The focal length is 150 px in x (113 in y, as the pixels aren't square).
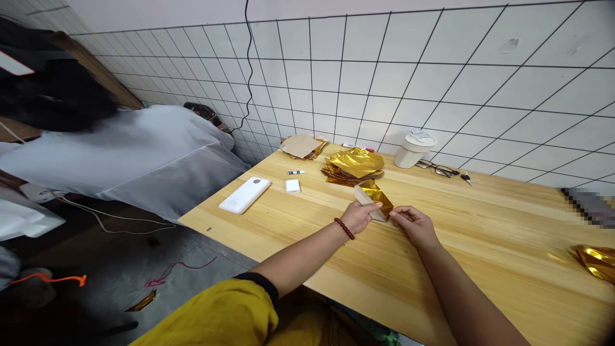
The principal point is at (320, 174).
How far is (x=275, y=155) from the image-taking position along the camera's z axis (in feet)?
2.03

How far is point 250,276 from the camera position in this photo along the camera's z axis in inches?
9.95

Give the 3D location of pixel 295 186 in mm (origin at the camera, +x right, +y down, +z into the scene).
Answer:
(-78, 51, 471)

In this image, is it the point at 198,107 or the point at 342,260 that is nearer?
the point at 342,260

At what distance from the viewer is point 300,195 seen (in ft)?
1.51

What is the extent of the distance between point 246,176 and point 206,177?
12.7 cm

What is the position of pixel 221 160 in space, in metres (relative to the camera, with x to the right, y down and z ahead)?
(-0.342, -0.066, 0.523)

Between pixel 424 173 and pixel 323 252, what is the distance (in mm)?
497

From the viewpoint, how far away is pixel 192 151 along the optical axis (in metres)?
0.43

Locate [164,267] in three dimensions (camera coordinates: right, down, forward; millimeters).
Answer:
(-1017, 799, 988)

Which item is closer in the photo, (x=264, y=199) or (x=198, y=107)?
(x=264, y=199)

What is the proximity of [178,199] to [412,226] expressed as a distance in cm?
67.4

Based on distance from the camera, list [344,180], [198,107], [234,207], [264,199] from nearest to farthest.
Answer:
[234,207]
[264,199]
[344,180]
[198,107]

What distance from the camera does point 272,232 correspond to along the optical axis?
37.5 centimetres

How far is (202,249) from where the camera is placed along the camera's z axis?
3.533ft

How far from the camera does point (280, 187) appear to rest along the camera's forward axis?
1.600ft

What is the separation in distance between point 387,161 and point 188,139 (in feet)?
2.16

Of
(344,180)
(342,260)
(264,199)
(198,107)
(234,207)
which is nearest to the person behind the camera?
(342,260)

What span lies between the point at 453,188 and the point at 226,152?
2.639 feet

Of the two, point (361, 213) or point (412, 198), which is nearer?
point (361, 213)

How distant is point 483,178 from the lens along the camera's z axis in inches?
21.53

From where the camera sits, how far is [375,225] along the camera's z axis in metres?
0.39

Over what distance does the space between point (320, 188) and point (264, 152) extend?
70.2 cm
